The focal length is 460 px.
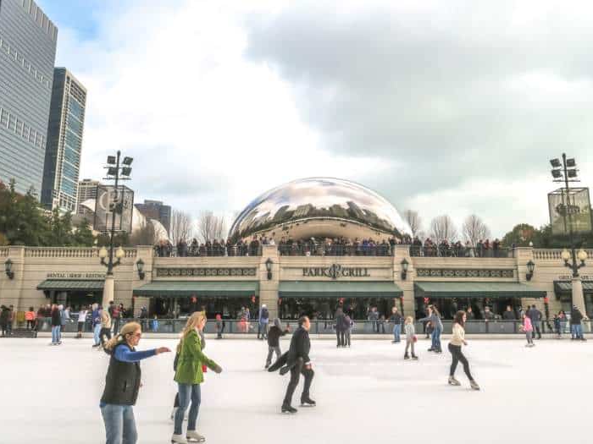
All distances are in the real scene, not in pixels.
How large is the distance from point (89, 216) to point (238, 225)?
117 ft

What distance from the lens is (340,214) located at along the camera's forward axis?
34951mm

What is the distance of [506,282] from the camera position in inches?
1165

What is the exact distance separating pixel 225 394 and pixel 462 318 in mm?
5223

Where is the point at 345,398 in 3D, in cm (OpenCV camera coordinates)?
(82, 297, 774)

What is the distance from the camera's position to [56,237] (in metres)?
41.9

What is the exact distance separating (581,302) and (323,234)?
17424 millimetres

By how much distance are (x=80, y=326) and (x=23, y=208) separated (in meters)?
24.0

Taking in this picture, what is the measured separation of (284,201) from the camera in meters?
36.1

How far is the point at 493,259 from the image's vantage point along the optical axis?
2994 cm

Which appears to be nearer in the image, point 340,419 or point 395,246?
point 340,419

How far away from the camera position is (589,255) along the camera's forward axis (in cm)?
3037

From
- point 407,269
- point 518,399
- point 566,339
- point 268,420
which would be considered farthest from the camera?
point 407,269

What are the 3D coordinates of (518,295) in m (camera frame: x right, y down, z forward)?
(13.37, 4.43, 27.61)

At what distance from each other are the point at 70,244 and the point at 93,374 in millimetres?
37115

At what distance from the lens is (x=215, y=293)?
27751mm

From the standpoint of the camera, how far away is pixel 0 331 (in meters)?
23.8

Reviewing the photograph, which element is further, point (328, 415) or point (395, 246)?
point (395, 246)

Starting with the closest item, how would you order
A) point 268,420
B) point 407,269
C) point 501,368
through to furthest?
point 268,420, point 501,368, point 407,269

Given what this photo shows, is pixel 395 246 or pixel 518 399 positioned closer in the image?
pixel 518 399

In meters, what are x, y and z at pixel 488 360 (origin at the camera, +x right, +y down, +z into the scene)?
(5.43, 3.93, 13.01)

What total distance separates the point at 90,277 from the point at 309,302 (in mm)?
14296

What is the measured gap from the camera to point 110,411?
421 cm
